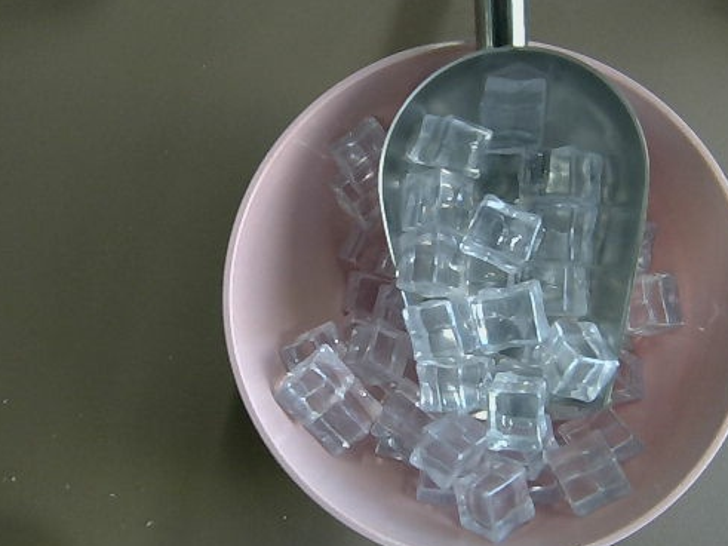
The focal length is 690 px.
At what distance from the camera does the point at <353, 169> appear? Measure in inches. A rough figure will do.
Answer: 12 inches
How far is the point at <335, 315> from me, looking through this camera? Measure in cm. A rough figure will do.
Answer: 33 centimeters
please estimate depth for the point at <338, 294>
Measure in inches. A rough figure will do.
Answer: 13 inches
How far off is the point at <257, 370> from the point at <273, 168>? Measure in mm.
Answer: 79 millimeters
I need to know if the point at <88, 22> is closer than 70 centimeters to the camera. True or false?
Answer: True
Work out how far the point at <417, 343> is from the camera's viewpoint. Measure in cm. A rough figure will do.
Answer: 27 centimeters
